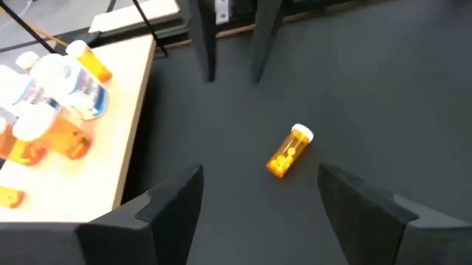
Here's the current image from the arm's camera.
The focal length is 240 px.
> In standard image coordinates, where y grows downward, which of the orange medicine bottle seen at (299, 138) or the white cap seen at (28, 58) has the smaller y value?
The white cap.
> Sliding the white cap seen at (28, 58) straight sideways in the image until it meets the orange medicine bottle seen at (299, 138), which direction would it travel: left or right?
Right.
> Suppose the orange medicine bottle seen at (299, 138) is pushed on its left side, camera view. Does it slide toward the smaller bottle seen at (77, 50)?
No.
